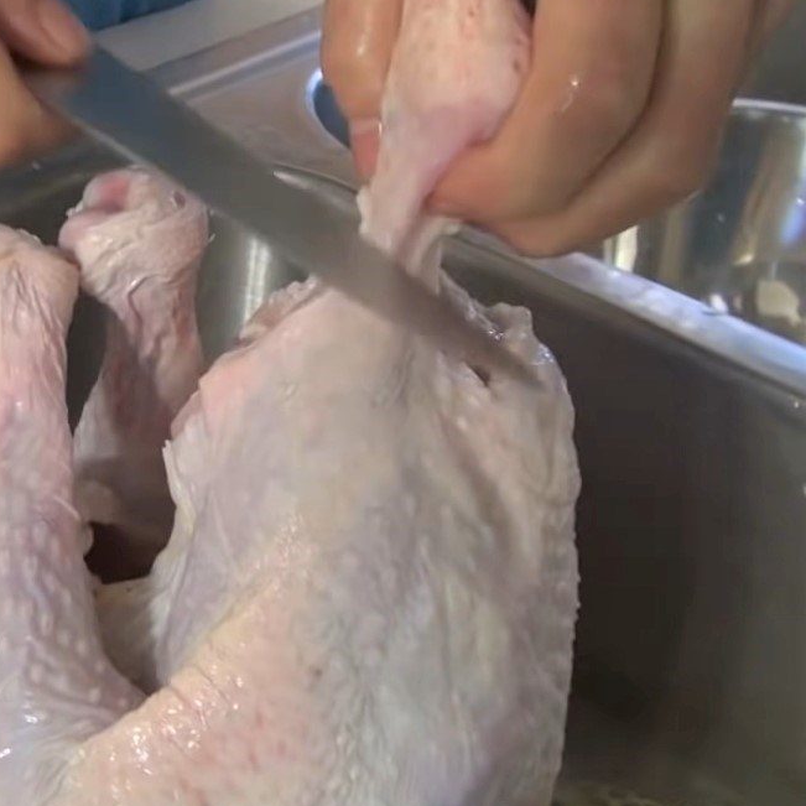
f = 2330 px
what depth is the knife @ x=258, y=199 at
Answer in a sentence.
Seen from the camera, the knife @ x=258, y=199 lies at a depth of 69.3 cm.
